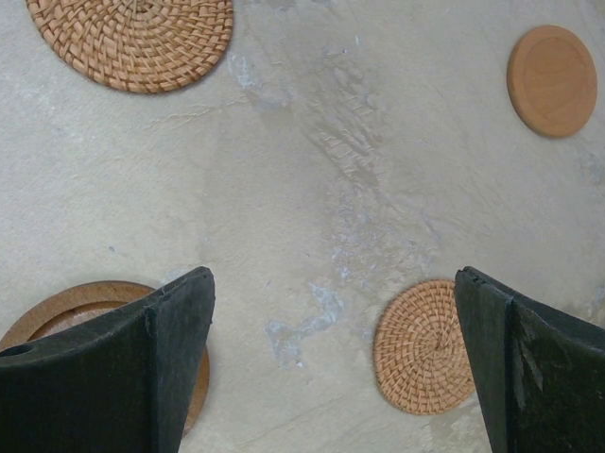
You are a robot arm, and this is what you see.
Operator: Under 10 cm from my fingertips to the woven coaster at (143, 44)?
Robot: Nope.
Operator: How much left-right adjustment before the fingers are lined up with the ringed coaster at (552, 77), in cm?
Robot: right 17.5
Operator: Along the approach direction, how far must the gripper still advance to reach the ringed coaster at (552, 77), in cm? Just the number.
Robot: 22.3
